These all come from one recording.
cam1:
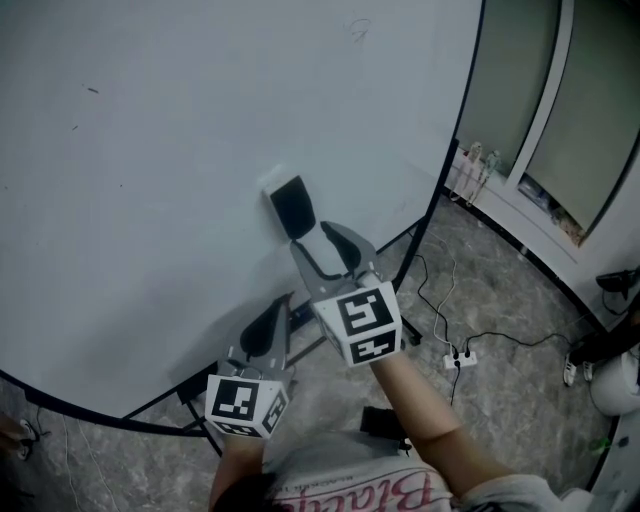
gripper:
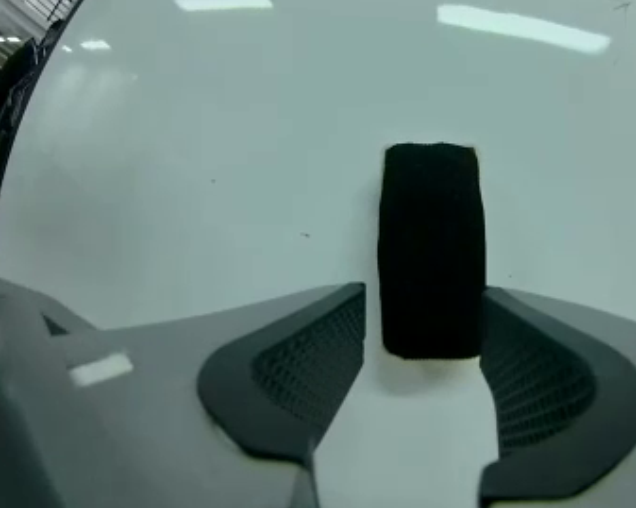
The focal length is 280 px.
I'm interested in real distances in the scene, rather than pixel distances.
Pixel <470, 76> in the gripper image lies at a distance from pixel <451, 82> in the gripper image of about 14 mm.
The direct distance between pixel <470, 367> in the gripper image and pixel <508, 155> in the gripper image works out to 130 mm.
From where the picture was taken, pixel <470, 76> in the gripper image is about 139 mm away.
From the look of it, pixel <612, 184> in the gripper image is 112 mm from the camera.
